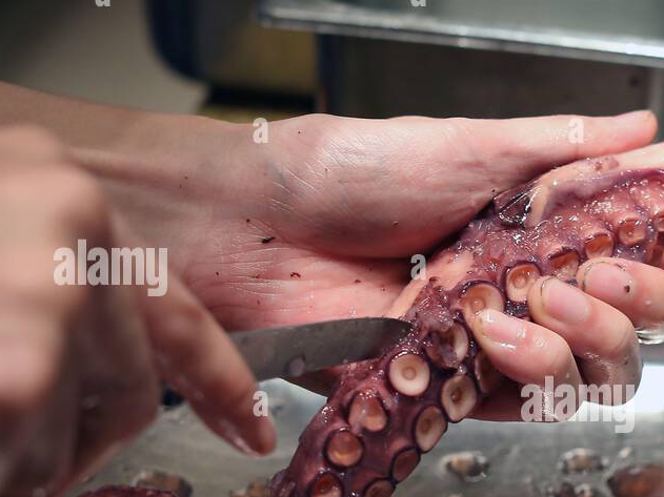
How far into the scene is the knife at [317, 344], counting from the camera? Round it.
roughly 50cm
